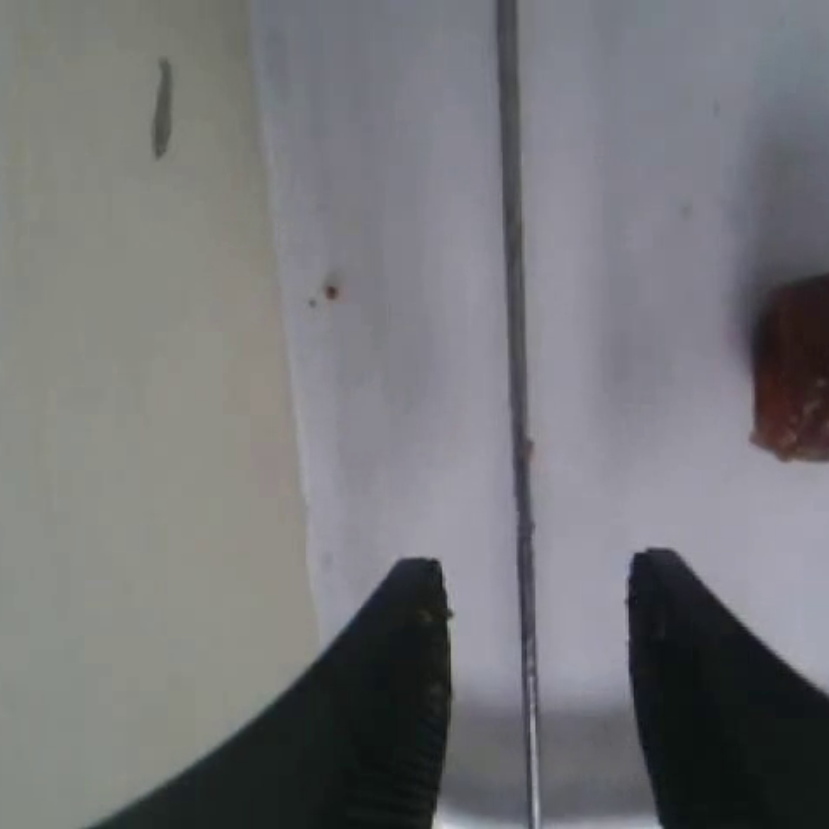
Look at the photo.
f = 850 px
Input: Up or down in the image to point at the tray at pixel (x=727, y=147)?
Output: Up.
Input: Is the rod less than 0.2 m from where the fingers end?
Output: Yep.
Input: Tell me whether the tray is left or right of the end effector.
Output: Right.
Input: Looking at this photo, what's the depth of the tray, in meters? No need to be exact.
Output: 0.13 m.
